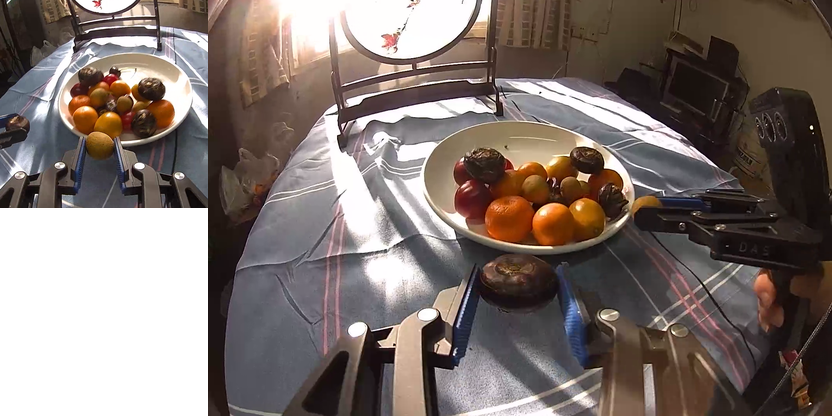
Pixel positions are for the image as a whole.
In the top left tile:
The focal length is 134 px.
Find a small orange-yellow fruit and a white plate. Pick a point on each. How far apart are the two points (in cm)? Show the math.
Small orange-yellow fruit: pixel (99, 144), depth ≈ 11.4 cm
White plate: pixel (182, 76), depth ≈ 22.7 cm
Gap across the image ≈ 18.9 cm
Depth gap = 22.7 - 11.4 = 11.3 cm
Straight-line distance = √(gap across the image² + depth gap²) = √(18.9² + 11.3²) = 22.0 cm
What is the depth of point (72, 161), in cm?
8.8
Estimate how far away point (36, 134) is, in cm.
24.6
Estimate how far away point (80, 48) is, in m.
0.546
